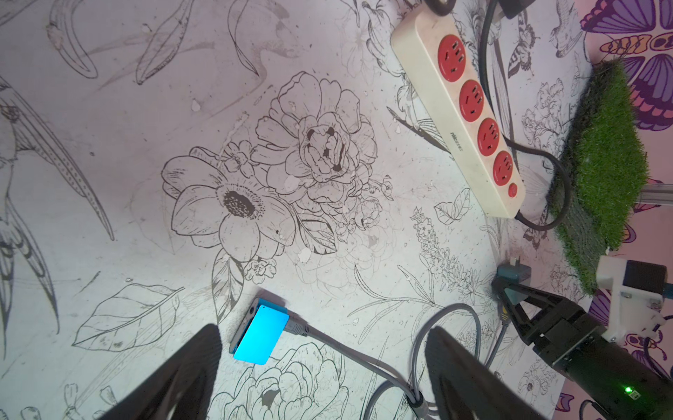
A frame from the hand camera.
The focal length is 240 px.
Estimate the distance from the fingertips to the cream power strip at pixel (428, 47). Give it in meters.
Right now, the cream power strip at pixel (428, 47) is 0.224 metres from the gripper tips.
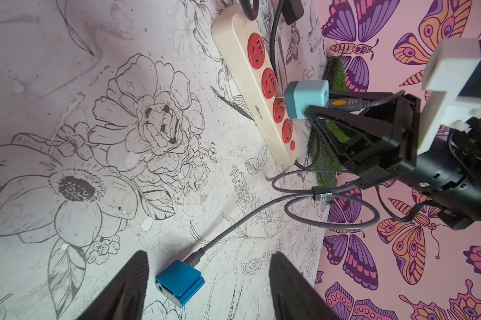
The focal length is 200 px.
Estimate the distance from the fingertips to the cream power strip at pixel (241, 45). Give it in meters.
Right now, the cream power strip at pixel (241, 45) is 0.198 metres from the gripper tips.
